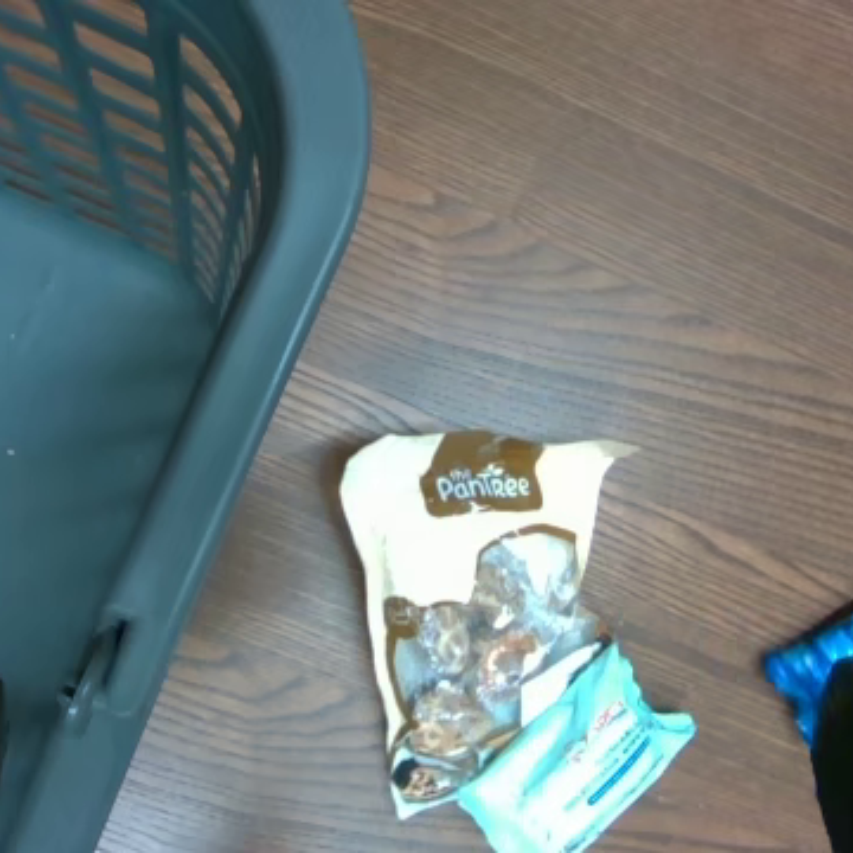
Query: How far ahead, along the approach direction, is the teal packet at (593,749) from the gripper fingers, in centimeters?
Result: About 22.1 cm
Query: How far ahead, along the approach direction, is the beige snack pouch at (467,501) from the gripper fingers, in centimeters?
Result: About 27.3 cm
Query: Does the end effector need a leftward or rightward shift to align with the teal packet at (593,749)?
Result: Right
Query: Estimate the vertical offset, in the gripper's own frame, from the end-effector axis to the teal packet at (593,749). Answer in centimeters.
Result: 26.1 cm down
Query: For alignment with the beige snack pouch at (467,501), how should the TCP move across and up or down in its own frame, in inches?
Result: 1.4 in to the right, 5.4 in down
